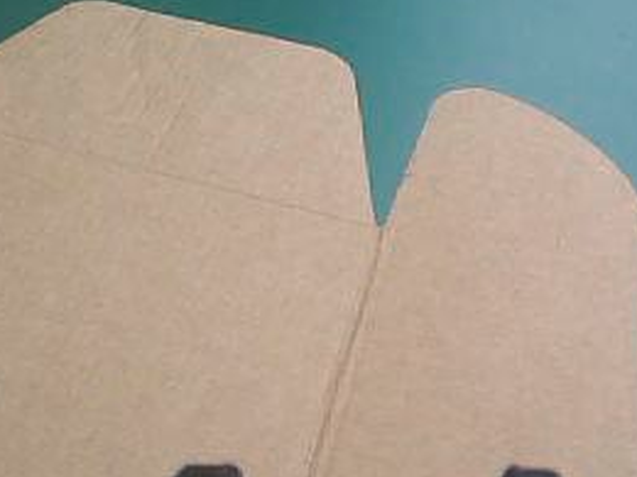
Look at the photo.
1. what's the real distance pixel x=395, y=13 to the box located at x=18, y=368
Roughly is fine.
272 millimeters
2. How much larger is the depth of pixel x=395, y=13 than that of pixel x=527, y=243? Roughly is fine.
158 millimeters
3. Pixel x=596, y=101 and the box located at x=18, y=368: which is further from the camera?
pixel x=596, y=101
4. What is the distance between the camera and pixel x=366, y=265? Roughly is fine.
356 millimeters
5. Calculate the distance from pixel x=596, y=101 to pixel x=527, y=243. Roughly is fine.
133 millimeters
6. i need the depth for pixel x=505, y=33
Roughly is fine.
518 millimeters
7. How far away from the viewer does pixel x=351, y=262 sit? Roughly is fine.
356 millimeters
